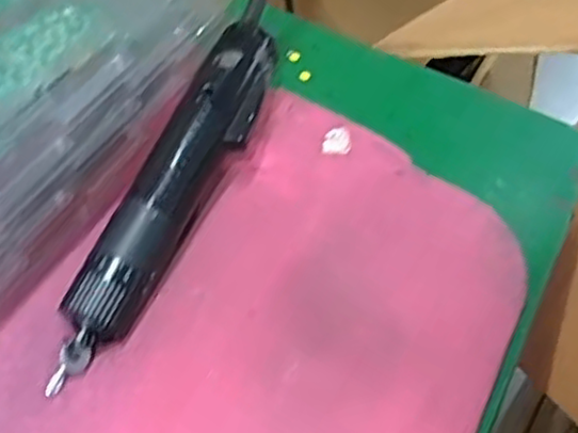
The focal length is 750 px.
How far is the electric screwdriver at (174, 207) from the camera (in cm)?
39.7
